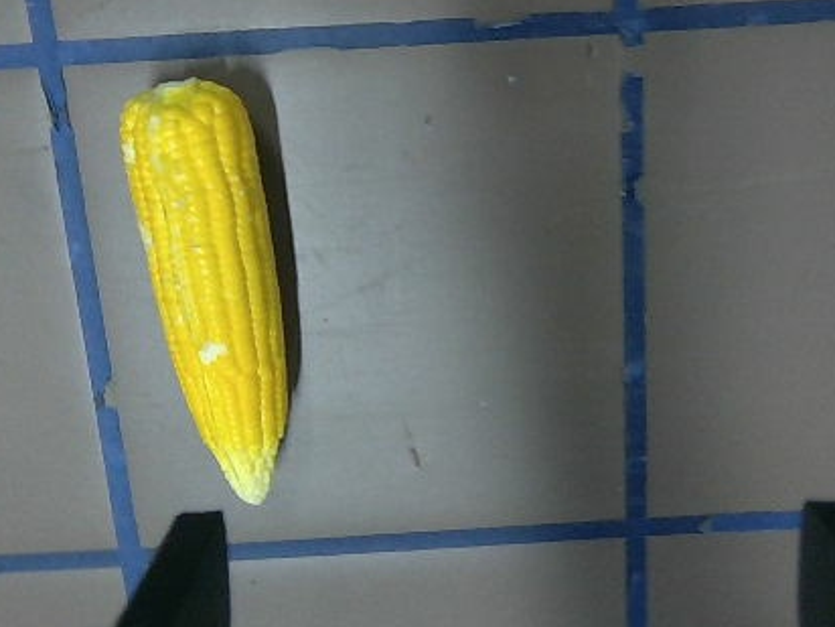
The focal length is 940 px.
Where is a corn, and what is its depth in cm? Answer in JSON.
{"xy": [187, 132], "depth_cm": 33.0}
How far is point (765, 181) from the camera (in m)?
0.38
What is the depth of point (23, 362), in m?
0.39
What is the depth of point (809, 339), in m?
0.40
